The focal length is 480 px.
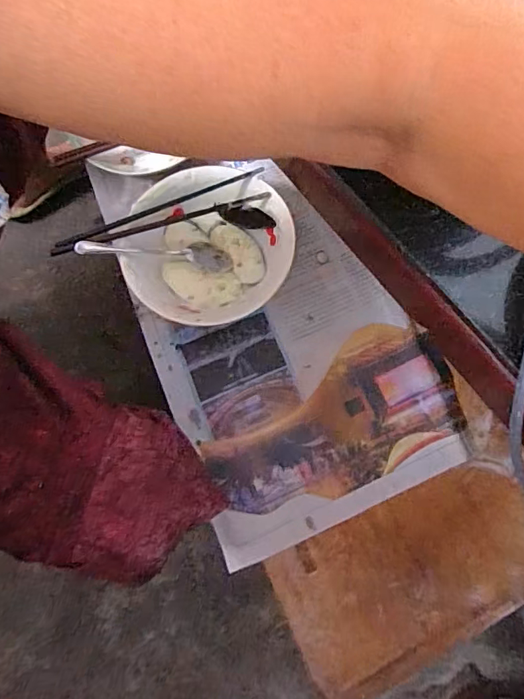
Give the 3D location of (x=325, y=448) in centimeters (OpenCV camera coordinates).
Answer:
(7.0, 10.2, 53.1)

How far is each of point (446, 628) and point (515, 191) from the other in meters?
0.48

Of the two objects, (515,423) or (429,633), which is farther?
(429,633)

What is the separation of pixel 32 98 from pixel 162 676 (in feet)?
2.62

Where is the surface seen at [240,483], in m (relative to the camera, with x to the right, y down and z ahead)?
(-0.021, 0.136, 0.531)

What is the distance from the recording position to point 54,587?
782mm

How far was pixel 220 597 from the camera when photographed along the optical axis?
0.75 meters

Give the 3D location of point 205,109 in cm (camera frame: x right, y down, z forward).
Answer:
(-1.7, -7.3, 13.8)

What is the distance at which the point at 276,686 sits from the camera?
0.72 metres

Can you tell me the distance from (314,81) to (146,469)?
1.021 feet

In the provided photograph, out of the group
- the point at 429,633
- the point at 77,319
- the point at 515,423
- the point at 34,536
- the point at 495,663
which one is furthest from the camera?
the point at 77,319

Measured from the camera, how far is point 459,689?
0.69 metres

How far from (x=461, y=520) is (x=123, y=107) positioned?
0.51 metres

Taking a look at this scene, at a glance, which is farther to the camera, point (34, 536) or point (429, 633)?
point (429, 633)

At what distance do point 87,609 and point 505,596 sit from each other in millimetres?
567

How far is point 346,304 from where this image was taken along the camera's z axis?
56.8cm

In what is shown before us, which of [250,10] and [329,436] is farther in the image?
[329,436]

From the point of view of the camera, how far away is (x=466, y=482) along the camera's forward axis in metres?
0.52

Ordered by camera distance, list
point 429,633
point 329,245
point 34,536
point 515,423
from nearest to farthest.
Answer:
point 515,423, point 34,536, point 429,633, point 329,245

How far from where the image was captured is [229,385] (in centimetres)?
55.2

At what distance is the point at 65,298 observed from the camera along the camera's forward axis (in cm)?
87.7

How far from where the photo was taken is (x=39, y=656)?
0.75 metres
